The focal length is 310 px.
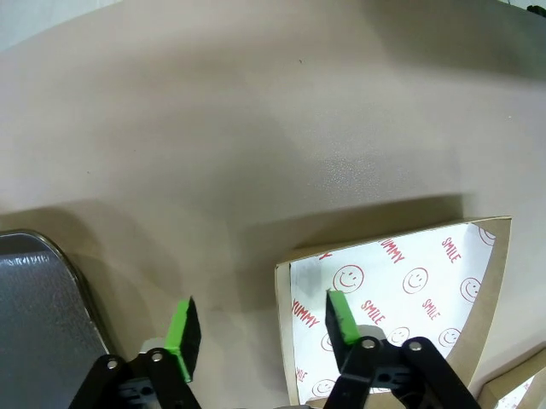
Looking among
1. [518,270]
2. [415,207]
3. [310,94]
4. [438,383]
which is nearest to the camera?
[438,383]

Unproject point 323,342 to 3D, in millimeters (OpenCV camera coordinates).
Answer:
(34, 81, 177)

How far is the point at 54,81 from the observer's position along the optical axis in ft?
0.41

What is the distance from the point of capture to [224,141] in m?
0.14

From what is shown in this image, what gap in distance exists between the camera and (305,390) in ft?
0.62

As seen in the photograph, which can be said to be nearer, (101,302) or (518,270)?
(101,302)

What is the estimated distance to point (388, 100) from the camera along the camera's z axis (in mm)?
144

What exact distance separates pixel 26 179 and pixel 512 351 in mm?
421

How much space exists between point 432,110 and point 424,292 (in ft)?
0.36

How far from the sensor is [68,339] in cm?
16.1

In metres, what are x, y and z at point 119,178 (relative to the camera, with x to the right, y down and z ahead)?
(-0.074, -0.016, 0.143)

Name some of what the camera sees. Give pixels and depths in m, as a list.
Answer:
- empty lined box (401, 290): 0.172 m
- bare grey tray (34, 316): 0.156 m

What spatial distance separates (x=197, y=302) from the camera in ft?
0.54

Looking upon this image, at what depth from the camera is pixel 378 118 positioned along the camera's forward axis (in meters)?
0.15

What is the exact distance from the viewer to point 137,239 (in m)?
0.15

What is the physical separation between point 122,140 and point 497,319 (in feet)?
0.98

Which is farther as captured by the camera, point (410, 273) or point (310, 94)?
point (410, 273)

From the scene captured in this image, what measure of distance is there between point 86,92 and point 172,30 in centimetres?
5.3
